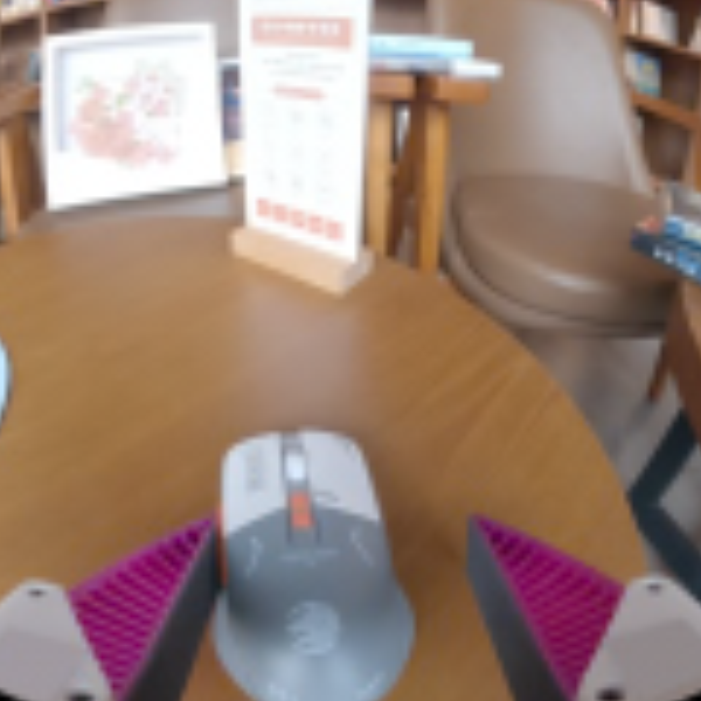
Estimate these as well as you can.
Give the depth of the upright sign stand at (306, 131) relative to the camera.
It's roughly 0.314 m from the lens.
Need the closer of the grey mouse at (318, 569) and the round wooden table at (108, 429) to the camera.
That's the grey mouse.
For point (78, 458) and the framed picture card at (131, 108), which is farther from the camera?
The framed picture card at (131, 108) is more distant.
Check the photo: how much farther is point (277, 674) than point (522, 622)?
By about 0.038 m.
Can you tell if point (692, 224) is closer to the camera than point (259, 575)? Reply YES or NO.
NO
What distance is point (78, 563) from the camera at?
0.183 m.
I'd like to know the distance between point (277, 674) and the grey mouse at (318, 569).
Approximately 0.043 m.
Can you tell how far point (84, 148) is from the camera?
Approximately 0.661 m.
